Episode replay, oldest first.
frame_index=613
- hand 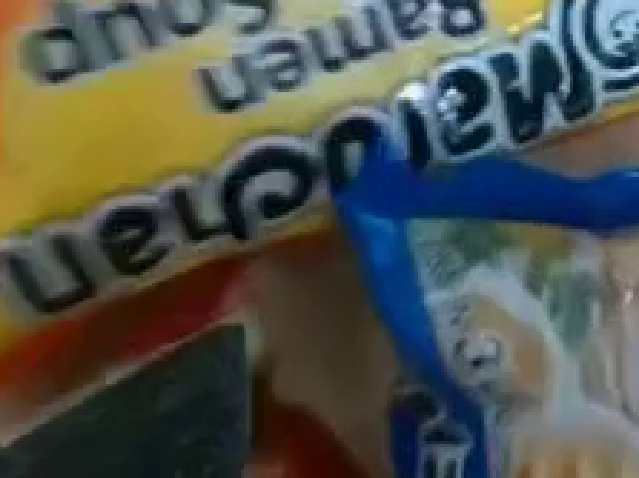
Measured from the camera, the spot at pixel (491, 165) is thirteen centimetres away.
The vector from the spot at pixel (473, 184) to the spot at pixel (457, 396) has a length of three centimetres.
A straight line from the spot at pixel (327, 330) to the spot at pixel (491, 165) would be four centimetres long.
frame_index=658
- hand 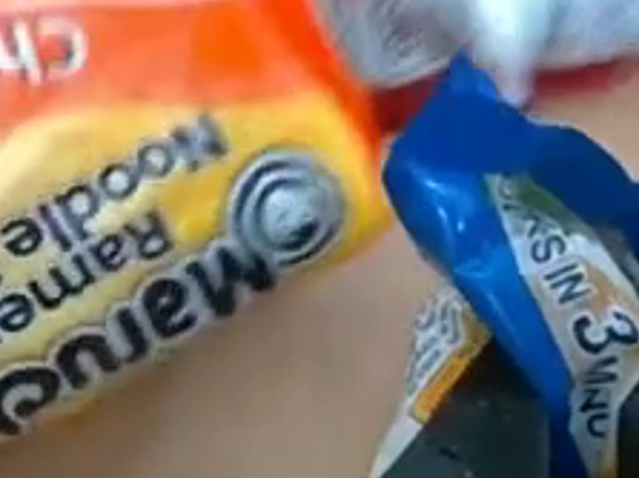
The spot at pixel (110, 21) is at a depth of sixteen centimetres.
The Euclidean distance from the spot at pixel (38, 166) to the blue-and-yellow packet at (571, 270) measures ten centimetres.
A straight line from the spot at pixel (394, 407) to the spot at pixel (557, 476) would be twelve centimetres long.
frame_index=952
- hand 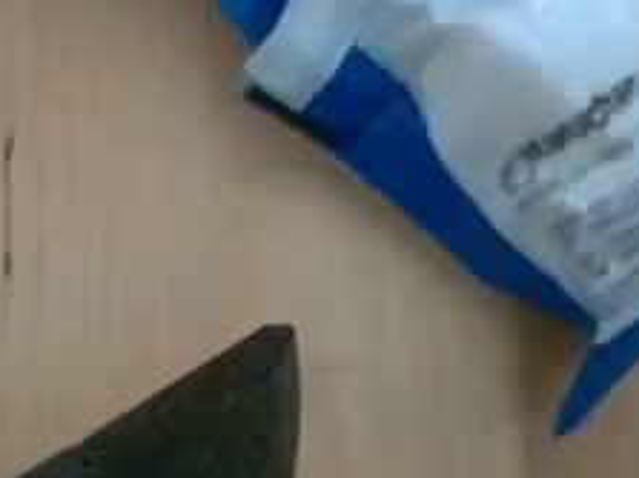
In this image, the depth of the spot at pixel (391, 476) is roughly thirteen centimetres.
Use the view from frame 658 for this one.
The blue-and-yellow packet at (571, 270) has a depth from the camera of nine centimetres.
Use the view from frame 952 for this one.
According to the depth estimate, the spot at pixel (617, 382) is thirteen centimetres from the camera.
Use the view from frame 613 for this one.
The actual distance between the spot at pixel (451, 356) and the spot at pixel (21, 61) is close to six centimetres.
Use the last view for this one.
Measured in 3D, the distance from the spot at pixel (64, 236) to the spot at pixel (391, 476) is five centimetres.
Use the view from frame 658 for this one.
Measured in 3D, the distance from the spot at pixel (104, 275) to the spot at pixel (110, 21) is four centimetres.
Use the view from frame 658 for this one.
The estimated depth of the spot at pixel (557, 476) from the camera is eight centimetres.
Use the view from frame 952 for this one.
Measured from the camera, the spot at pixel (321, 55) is twelve centimetres away.
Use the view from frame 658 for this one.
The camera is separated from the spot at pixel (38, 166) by sixteen centimetres.
